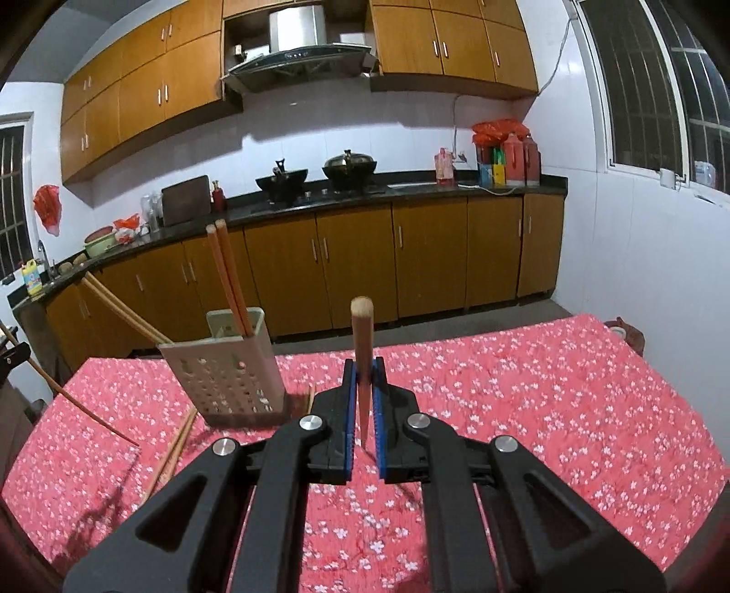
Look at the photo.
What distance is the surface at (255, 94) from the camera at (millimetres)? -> around 1438 millimetres
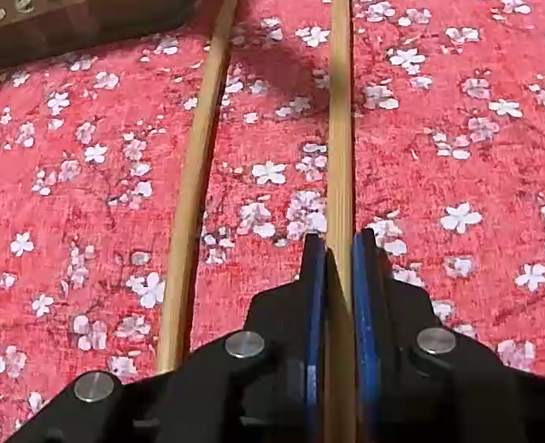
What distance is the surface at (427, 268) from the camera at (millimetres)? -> around 126 millimetres
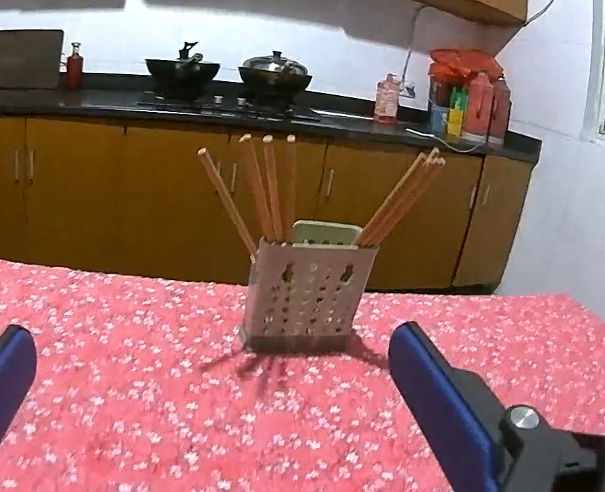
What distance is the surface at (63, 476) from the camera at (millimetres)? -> around 265 millimetres
